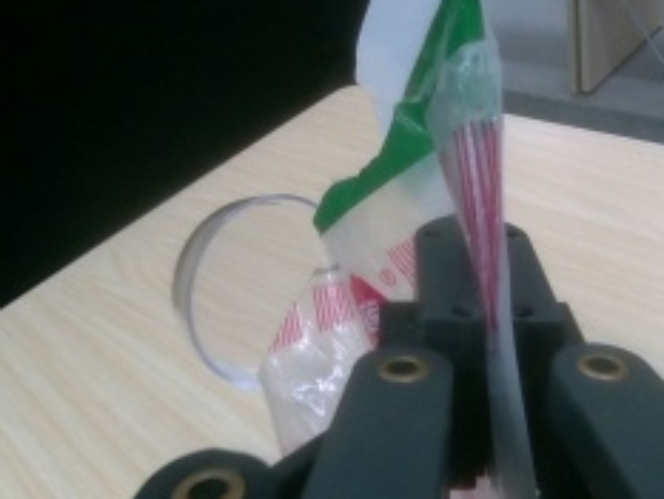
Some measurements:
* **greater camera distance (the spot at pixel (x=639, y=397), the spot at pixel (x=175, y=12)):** The spot at pixel (x=175, y=12)
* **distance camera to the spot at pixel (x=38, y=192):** 79.1 centimetres
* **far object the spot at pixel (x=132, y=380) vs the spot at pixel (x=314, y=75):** The spot at pixel (x=314, y=75)
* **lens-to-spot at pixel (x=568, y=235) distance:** 44.2 centimetres
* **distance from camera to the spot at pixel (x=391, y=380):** 7.0 centimetres
